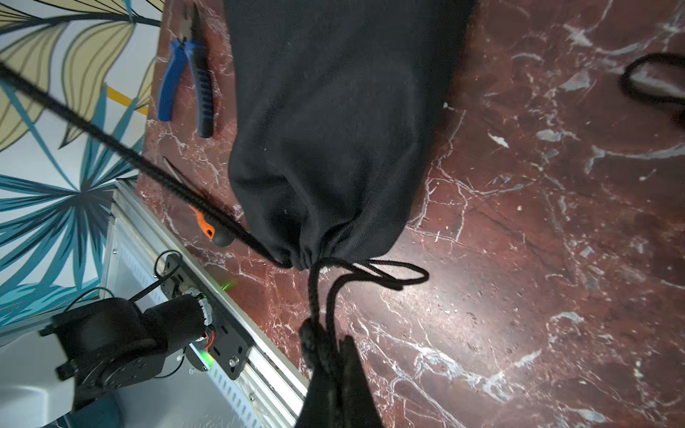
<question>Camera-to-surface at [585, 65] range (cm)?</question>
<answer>14.9 cm, roughly.</answer>
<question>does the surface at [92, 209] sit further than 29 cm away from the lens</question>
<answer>yes</answer>
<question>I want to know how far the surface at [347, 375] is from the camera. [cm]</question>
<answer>Roughly 7.2 cm.</answer>
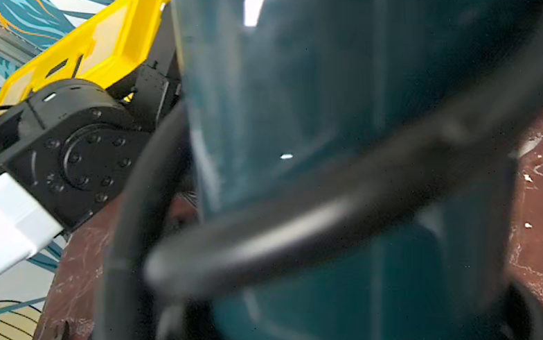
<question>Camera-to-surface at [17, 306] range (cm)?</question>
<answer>89.9 cm, roughly.</answer>
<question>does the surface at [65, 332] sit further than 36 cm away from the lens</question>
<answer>yes</answer>
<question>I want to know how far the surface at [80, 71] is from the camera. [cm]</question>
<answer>Roughly 68.1 cm.</answer>
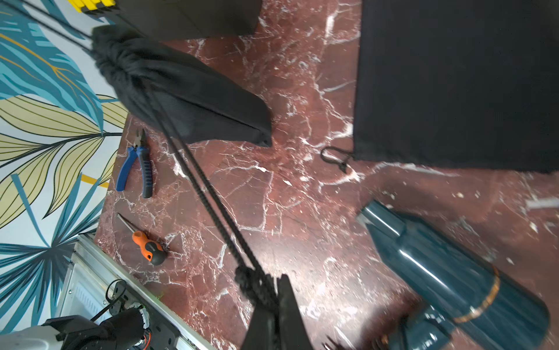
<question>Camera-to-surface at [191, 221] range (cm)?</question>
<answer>39.0 cm, roughly.</answer>
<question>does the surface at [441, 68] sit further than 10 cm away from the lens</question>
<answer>yes</answer>
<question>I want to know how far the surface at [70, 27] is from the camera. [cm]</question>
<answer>Roughly 42.9 cm.</answer>
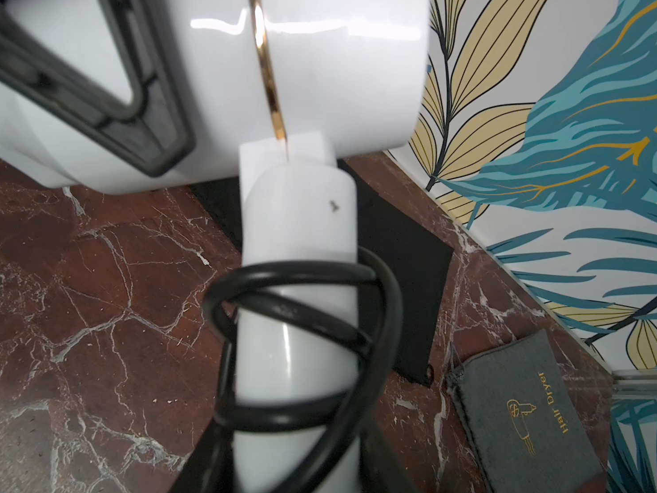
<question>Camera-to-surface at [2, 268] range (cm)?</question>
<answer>28.1 cm, roughly.</answer>
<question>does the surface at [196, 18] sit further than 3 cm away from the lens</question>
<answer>yes</answer>
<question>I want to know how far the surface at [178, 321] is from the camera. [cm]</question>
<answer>Roughly 34.2 cm.</answer>
